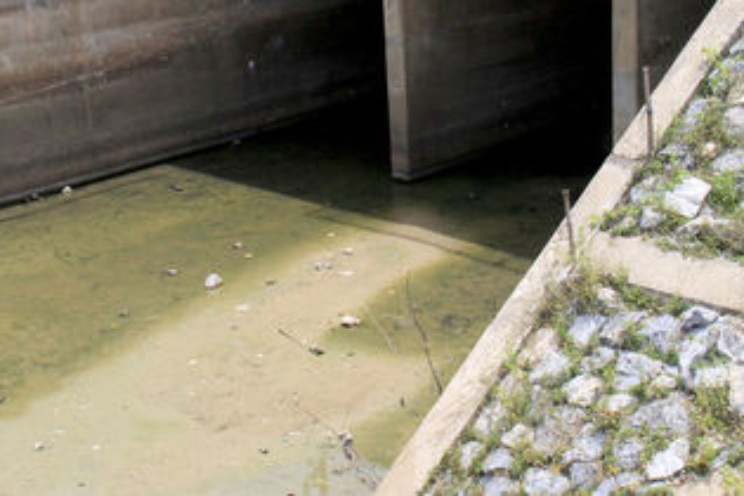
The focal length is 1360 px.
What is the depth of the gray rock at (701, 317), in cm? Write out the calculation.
Endpoints: (681, 325), (718, 313)
Actual span ≈ 22.1 cm
Span in the image = √((718 - 681)² + (325 - 313)²) = 39 px
Distance = focal length · actual span / span in the image = 1360 · 22.1 / 39 = 770.7 cm
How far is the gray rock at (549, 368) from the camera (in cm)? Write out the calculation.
Endpoints: (531, 370), (570, 370)
Actual span ≈ 22.8 cm
Span in the image = 570 - 531 = 39 px
Distance = focal length · actual span / span in the image = 1360 · 22.8 / 39 = 795.1 cm
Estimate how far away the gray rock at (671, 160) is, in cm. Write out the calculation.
Endpoints: (648, 163), (695, 163)
Actual span ≈ 30.7 cm
Span in the image = 695 - 648 = 47 px
Distance = focal length · actual span / span in the image = 1360 · 30.7 / 47 = 888.3 cm
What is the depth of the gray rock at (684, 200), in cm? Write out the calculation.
Endpoints: (698, 178), (679, 214)
Actual span ≈ 26.3 cm
Span in the image = √((698 - 679)² + (214 - 178)²) = 41 px
Distance = focal length · actual span / span in the image = 1360 · 26.3 / 41 = 872.4 cm
